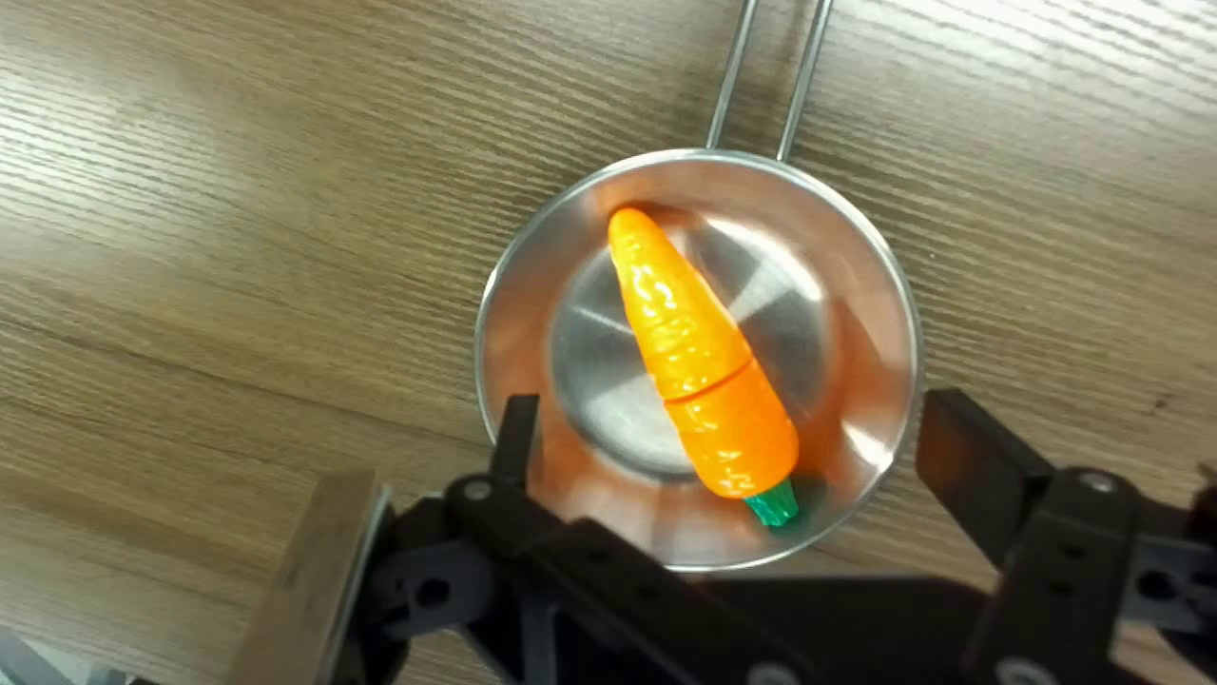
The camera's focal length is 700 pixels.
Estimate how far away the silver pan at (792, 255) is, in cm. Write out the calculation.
True size ≈ 13.0 cm
Edge pixels: (475, 359), (886, 245)
Size in pixels = √((886 − 475)² + (359 − 245)²) = 427 px
Depth = focal length × true size / size in pixels = 700 × 13.0 / 427 = 21.3 cm
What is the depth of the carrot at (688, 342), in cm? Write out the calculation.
True size ≈ 11.5 cm
Edge pixels: (619, 210), (783, 522)
Size in pixels = √((783 − 619)² + (522 − 210)²) = 352 px
Depth = focal length × true size / size in pixels = 700 × 11.5 / 352 = 22.9 cm
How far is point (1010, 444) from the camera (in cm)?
13.1
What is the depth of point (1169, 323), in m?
0.228
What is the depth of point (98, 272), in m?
0.262
